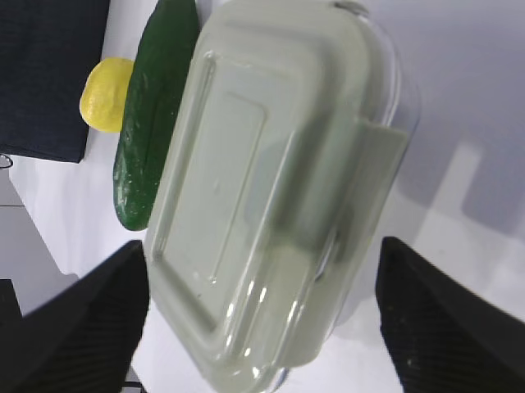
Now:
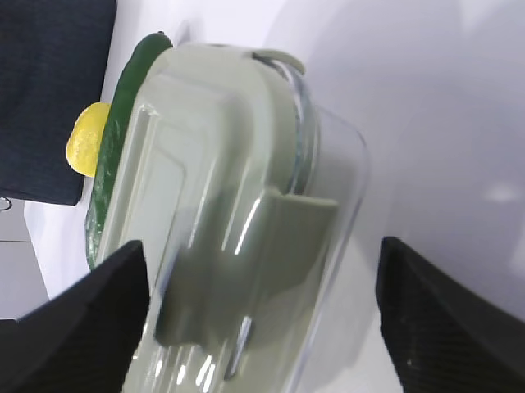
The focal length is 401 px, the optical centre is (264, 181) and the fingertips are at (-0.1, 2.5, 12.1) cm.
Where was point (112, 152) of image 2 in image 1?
[141, 105]
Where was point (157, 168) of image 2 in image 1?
[229, 111]
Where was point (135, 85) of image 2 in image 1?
[162, 39]
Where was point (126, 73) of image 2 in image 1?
[151, 26]
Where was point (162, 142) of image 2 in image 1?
[235, 86]
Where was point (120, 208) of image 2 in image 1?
[185, 152]
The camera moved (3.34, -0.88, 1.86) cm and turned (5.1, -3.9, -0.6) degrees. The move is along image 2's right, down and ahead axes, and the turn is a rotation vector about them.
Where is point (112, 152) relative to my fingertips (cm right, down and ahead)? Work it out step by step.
In image 1: (141, 105)
Lens distortion: small
Without the rotation = (141, 105) rotated by (-5.1, 3.9, 0.6) degrees = (172, 141)
Parallax in x = 172 - 112 = 60 px
Pixels from centre = 172 - 264 = -92 px
Depth = (focal length × move right - pixels from centre × move ahead) / parallax = (401 × 3.34 - (-92) × 1.86) / 60 = (1339.34 - (-171.12)) / 60 = 1510.46 / 60 = 25.2 cm
Right of the camera ≈ -9.4 cm
Down from the camera ≈ -1.8 cm
From the fingertips = (right, down, depth) - fingertips = (-9.4, -1.8, 25.2) - (-0.1, 2.5, 12.1) = (-9.3, -4.3, 13.1) cm
Between the fingers? no
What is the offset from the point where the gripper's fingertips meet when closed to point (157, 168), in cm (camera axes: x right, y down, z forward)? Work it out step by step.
In image 1: (229, 111)
Lens distortion: small
Without the rotation = (229, 111) rotated by (-5.1, 3.9, 0.6) degrees = (257, 147)
Parallax in x = 257 - 157 = 100 px
Pixels from centre = 257 - 264 = -7 px
Depth = (focal length × move right - pixels from centre × move ahead) / parallax = (401 × 3.34 - (-7) × 1.86) / 100 = (1339.34 - (-13.02)) / 100 = 1352.36 / 100 = 13.5 cm
Right of the camera = (x - centre x) × depth / focal length = (157 - 264) × 13.5 / 401 = -3.6 cm
Down from the camera = (y - centre y) × depth / focal length = (168 - 181) × 13.5 / 401 = -0.4 cm
From the fingertips = (right, down, depth) - fingertips = (-3.6, -0.4, 13.5) - (-0.1, 2.5, 12.1) = (-3.5, -2.9, 1.4) cm
Between the fingers? no
